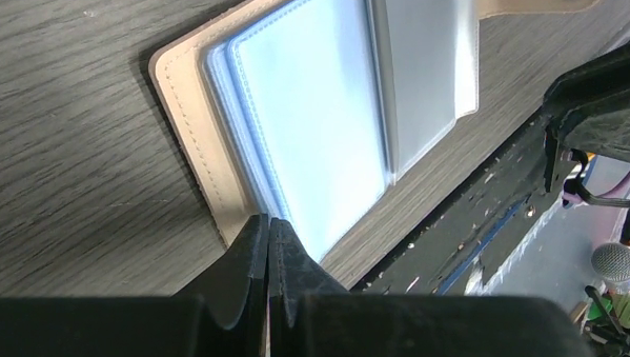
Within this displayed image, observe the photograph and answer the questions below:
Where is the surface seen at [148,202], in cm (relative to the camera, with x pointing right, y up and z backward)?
(-4.8, -0.7, -12.6)

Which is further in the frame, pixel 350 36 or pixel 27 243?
pixel 350 36

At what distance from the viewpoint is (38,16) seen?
0.304 ft

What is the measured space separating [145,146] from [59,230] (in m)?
0.03

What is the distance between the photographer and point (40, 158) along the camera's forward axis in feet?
0.33

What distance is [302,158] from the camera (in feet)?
0.49

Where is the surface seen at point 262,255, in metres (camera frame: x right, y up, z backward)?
(-0.013, -0.018, -0.107)

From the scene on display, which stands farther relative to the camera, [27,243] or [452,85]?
[452,85]

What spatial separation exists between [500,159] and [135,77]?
26.4 centimetres

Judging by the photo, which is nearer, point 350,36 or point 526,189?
point 350,36

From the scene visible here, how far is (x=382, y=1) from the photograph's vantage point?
15.5cm

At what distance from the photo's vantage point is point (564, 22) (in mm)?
325

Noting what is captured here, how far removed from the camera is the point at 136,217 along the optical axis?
125 mm

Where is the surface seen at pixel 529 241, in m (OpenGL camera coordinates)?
(0.187, -0.055, -0.415)

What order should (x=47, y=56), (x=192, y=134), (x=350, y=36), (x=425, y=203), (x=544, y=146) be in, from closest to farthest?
1. (x=47, y=56)
2. (x=192, y=134)
3. (x=350, y=36)
4. (x=425, y=203)
5. (x=544, y=146)

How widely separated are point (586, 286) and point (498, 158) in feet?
1.67

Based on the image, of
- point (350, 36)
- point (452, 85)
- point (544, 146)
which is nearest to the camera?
point (350, 36)

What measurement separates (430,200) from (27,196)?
0.673 ft

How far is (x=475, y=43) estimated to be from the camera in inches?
8.45

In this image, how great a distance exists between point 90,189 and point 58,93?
2.6 cm

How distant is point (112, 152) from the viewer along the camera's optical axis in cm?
11.4

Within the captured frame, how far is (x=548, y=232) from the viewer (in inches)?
17.89

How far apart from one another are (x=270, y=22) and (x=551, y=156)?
0.32 metres
